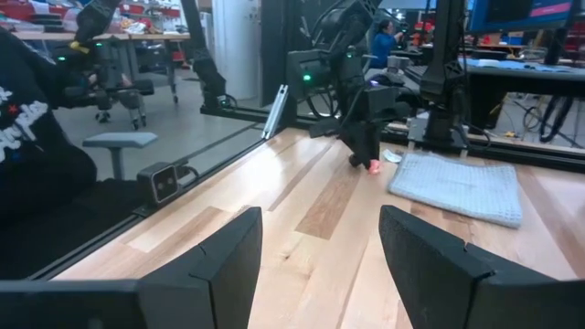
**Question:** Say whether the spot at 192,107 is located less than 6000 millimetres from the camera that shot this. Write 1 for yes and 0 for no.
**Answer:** 1

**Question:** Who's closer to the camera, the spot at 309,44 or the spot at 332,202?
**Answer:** The spot at 332,202

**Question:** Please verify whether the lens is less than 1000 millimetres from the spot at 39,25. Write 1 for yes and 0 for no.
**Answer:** 0

